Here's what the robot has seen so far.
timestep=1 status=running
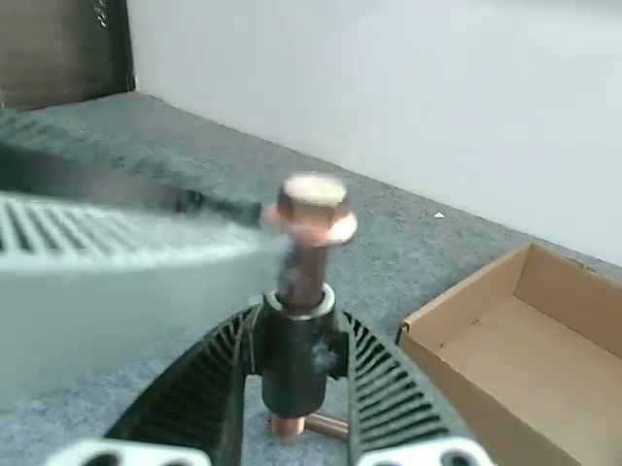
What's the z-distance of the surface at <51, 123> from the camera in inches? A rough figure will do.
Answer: 23 inches
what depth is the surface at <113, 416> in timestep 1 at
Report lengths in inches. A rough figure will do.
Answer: 9 inches
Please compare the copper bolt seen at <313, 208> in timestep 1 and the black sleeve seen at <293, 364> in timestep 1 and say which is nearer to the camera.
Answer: the copper bolt
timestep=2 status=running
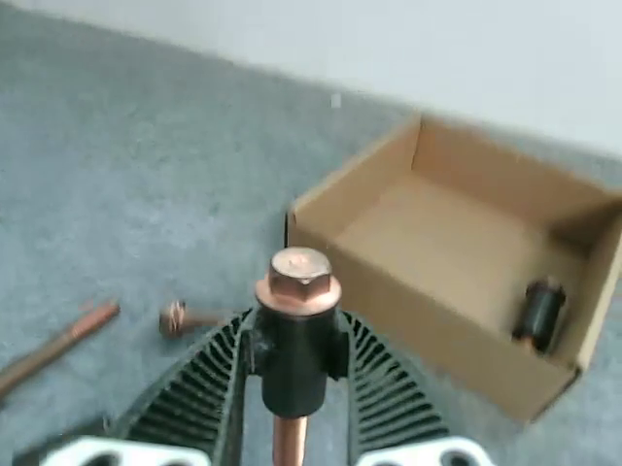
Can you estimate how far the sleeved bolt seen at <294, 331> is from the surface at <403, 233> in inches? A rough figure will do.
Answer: 8 inches
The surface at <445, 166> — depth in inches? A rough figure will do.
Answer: 13 inches
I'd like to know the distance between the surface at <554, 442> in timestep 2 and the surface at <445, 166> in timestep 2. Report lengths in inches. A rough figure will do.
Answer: 8 inches
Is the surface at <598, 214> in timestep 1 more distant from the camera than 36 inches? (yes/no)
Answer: no
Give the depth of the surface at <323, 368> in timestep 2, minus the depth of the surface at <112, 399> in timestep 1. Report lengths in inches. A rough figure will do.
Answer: -5 inches
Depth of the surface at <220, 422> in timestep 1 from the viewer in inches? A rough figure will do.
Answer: 3 inches
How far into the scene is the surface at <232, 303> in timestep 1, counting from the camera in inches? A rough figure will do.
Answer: 4 inches
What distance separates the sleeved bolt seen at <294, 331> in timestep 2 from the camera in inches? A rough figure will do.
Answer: 4 inches
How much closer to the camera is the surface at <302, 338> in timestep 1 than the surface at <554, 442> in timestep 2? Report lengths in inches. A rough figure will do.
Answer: 4 inches
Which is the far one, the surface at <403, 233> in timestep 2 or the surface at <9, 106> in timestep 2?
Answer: the surface at <9, 106> in timestep 2
